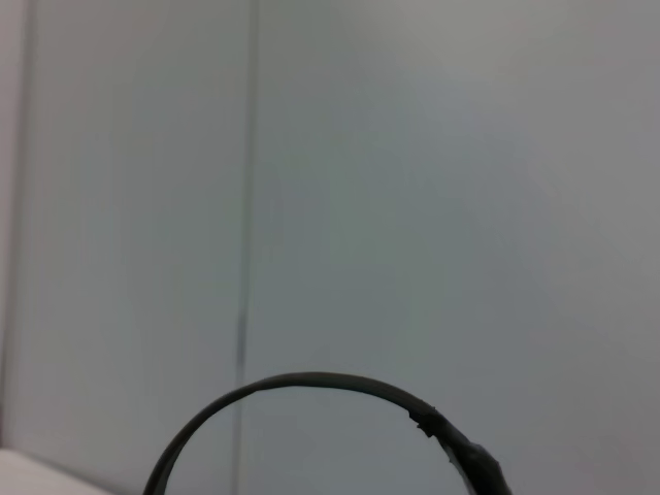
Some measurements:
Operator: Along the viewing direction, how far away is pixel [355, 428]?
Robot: 48.4cm
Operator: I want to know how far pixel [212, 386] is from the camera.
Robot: 57.9cm
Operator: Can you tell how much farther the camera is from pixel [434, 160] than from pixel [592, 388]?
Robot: 7.5cm
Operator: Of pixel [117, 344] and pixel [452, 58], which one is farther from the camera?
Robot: pixel [117, 344]
